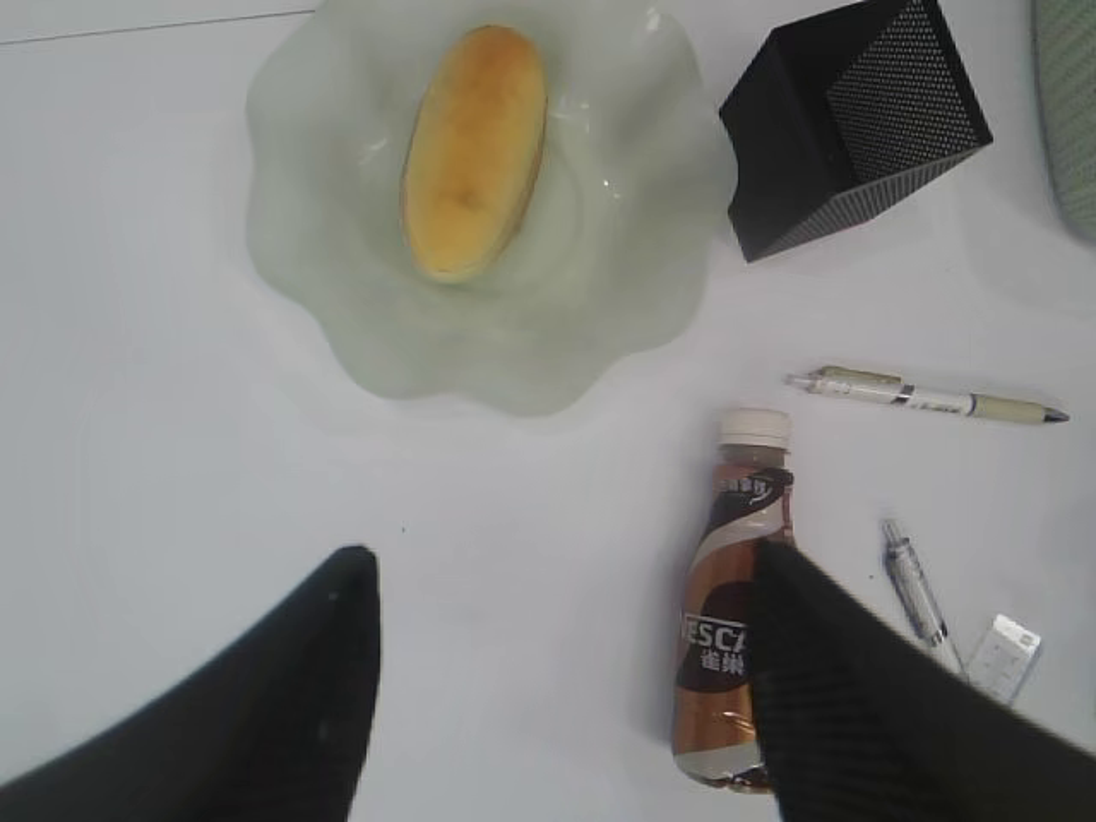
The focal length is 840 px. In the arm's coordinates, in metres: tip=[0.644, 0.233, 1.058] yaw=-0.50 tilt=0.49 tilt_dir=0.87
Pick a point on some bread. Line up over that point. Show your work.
Bread: at (476, 141)
Spot straight below the gripper: (490, 513)
Gap right in the image ≈ -0.010 m
Gap up in the image ≈ 0.161 m
Image right, in the arm's axes = (cos(yaw), sin(yaw)) = (cos(-0.50), sin(-0.50)) = (0.878, -0.479)
Image up, in the arm's axes = (-sin(yaw), cos(yaw)) = (0.479, 0.878)
Move = gap right × image right + gap up × image up = -0.010 × (0.878, -0.479) + 0.161 × (0.479, 0.878) = (0.068, 0.146) m
Target = tip + move = (0.644, 0.233) + (0.068, 0.146) = (0.712, 0.379) m
Distance to move = √(0.068² + 0.146²) = 0.161 m
Lined up before the move (within 0.02 m)? 0.161 ≥ 0.02, so no
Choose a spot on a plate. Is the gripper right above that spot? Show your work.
Plate: at (600, 278)
Spot straight below the gripper: (490, 513)
Gap right in the image ≈ 0.053 m
Gap up in the image ≈ 0.118 m
Image right, in the arm's axes = (cos(yaw), sin(yaw)) = (cos(-0.50), sin(-0.50)) = (0.878, -0.479)
Image up, in the arm's axes = (-sin(yaw), cos(yaw)) = (0.479, 0.878)
Move = gap right × image right + gap up × image up = 0.053 × (0.878, -0.479) + 0.118 × (0.479, 0.878) = (0.103, 0.078) m
Target = tip + move = (0.644, 0.233) + (0.103, 0.078) = (0.747, 0.311) m
Distance to move = √(0.103² + 0.078²) = 0.129 m
Lined up (within 0.02 m)? 0.129 ≥ 0.02, so no
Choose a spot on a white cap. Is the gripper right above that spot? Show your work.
White cap: at (747, 427)
Spot straight below the gripper: (490, 513)
Gap right in the image ≈ 0.116 m
Gap up in the image ≈ 0.042 m
Image right, in the arm's axes = (cos(yaw), sin(yaw)) = (cos(-0.50), sin(-0.50)) = (0.878, -0.479)
Image up, in the arm's axes = (-sin(yaw), cos(yaw)) = (0.479, 0.878)
Move = gap right × image right + gap up × image up = 0.116 × (0.878, -0.479) + 0.042 × (0.479, 0.878) = (0.122, -0.019) m
Target = tip + move = (0.644, 0.233) + (0.122, -0.019) = (0.766, 0.214) m
Distance to move = √(0.122² + (-0.019)²) = 0.123 m
Lined up (within 0.02 m)? 0.123 ≥ 0.02, so no
